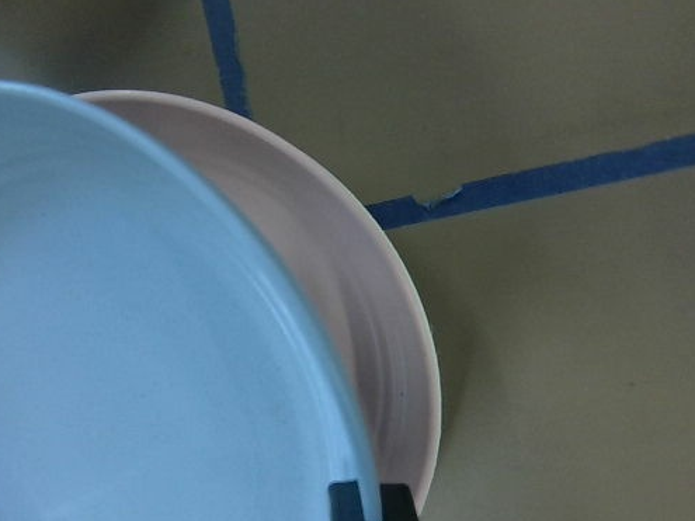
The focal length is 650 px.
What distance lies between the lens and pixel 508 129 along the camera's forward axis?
0.704ft

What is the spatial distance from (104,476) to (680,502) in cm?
18.8

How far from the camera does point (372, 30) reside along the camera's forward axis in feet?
0.717

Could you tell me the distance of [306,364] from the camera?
152 mm

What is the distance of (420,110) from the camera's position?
0.219m

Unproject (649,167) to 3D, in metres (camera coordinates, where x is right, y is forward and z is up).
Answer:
(0.095, 0.208, 0.029)

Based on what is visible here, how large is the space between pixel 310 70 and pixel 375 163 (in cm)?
3.9

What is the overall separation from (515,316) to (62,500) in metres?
0.158

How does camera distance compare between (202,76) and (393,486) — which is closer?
(393,486)

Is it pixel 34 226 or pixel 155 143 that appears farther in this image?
pixel 34 226

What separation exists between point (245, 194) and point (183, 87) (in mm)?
49

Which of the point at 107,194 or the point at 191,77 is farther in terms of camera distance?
the point at 191,77

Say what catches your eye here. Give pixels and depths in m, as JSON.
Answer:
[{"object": "pink plate", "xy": [348, 289], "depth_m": 0.218}]

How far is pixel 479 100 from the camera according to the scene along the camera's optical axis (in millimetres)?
215

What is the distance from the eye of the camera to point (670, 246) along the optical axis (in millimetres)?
210

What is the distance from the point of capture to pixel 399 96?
0.220 m

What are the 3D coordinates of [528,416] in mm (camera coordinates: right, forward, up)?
(62, 224, -54)

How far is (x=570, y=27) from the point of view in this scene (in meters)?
0.208
